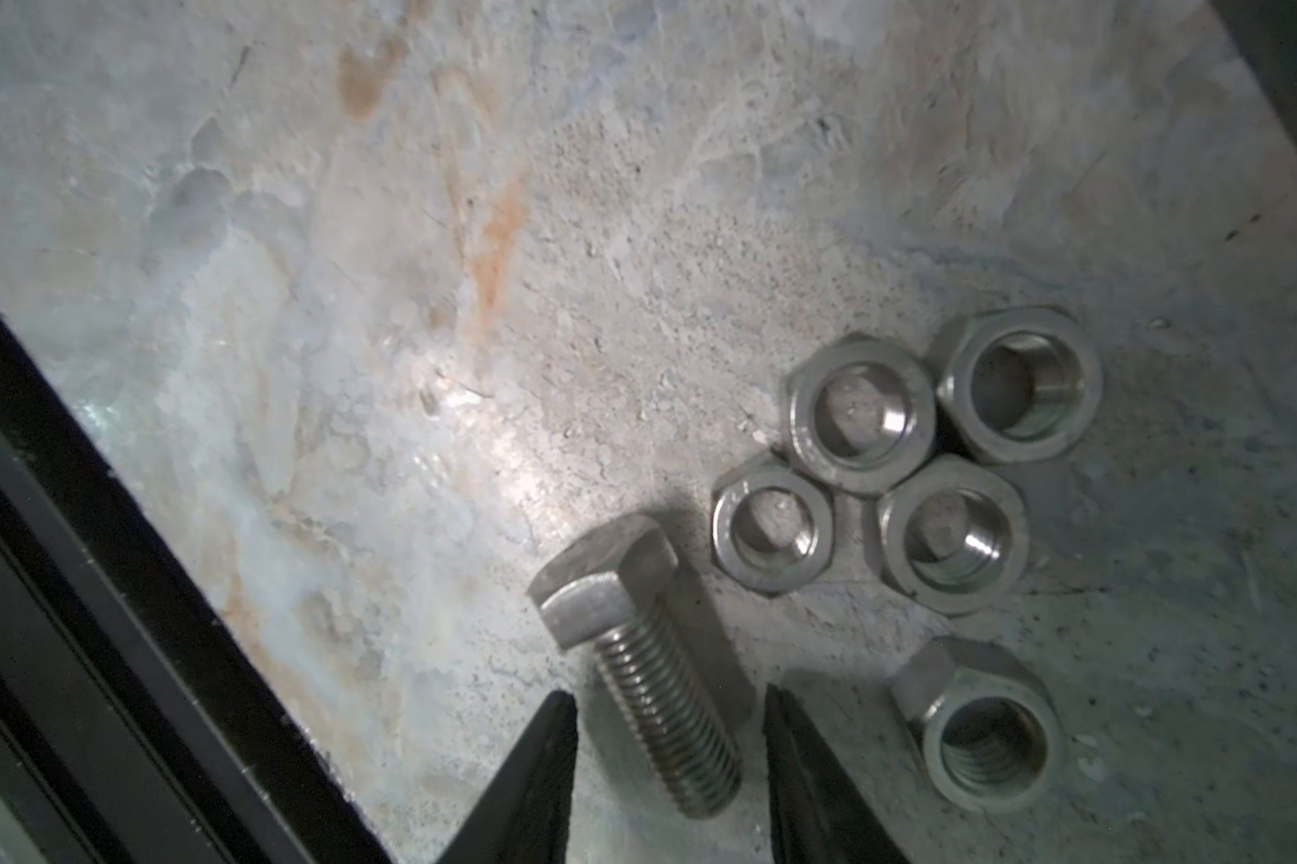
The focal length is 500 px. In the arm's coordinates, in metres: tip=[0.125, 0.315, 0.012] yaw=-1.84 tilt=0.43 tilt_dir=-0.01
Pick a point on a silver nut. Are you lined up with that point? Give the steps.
Silver nut: pixel (972, 703)
Where the gripper would land: (659, 718)
Error right in the image ≈ 0.057 m
Error up in the image ≈ 0.004 m
Image right, in the arm's axes = (cos(yaw), sin(yaw)) = (cos(-1.84), sin(-1.84)) = (-0.266, -0.964)
Image up, in the arm's axes = (-sin(yaw), cos(yaw)) = (0.964, -0.266)
Move = error right * image right + error up * image up = 0.057 * (-0.266, -0.964) + 0.004 * (0.964, -0.266) = (-0.011, -0.056) m
Target = tip + move = (0.125, 0.315) + (-0.011, -0.056) = (0.114, 0.259) m
Distance to move = sqrt((-0.011)^2 + (-0.056)^2) = 0.057 m
Lined up (within 0.02 m)? 0.057 >= 0.02, so no
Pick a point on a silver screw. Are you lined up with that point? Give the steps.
Silver screw: pixel (595, 590)
Where the gripper would land: (659, 718)
Error right in the image ≈ -0.008 m
Error up in the image ≈ 0.028 m
Image right, in the arm's axes = (cos(yaw), sin(yaw)) = (cos(-1.84), sin(-1.84)) = (-0.266, -0.964)
Image up, in the arm's axes = (-sin(yaw), cos(yaw)) = (0.964, -0.266)
Move = error right * image right + error up * image up = -0.008 * (-0.266, -0.964) + 0.028 * (0.964, -0.266) = (0.029, 0.000) m
Target = tip + move = (0.125, 0.315) + (0.029, 0.000) = (0.154, 0.315) m
Distance to move = sqrt(0.029^2 + 0.000^2) = 0.029 m
Lined up (within 0.02 m)? 0.029 >= 0.02, so no
